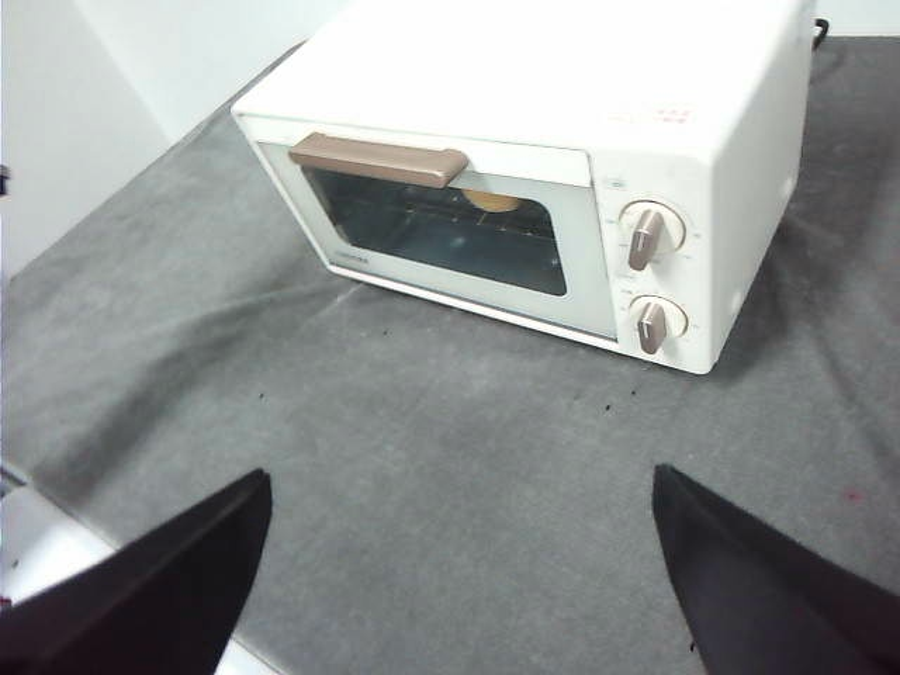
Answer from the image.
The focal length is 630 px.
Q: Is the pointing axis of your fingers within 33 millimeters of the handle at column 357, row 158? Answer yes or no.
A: No.
